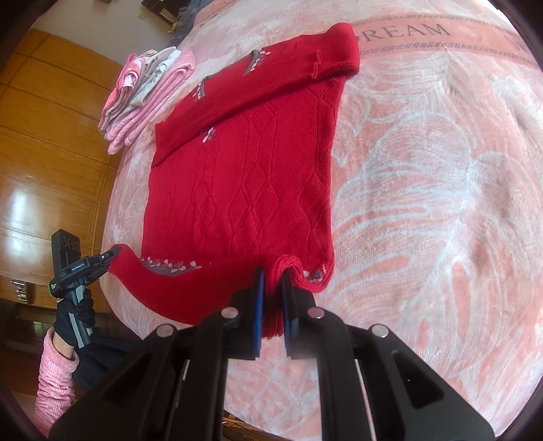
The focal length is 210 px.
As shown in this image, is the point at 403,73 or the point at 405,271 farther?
the point at 403,73

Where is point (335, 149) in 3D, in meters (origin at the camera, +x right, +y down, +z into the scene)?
(0.066, -0.077, 0.205)

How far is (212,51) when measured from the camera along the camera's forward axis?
0.486 meters

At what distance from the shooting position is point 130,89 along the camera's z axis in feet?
1.489

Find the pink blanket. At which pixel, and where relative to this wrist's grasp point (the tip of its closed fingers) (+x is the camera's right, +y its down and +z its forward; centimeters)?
(423, 204), offset (13.1, -5.3, 1.8)

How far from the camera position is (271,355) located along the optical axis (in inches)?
7.58

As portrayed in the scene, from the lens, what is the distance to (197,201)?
307 mm

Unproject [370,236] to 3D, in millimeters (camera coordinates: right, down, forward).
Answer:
(86, 13, 170)

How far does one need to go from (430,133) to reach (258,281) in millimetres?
207

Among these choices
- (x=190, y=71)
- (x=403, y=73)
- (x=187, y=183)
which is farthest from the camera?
(x=190, y=71)

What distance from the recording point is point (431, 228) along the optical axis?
0.140 m

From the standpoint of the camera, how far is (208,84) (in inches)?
15.75

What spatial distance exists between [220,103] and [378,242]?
346mm

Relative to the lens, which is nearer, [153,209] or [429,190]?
[429,190]

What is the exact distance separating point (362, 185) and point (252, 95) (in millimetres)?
233

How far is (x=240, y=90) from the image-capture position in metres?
0.316

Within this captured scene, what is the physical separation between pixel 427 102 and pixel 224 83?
38.1 cm

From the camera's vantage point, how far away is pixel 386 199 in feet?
0.548
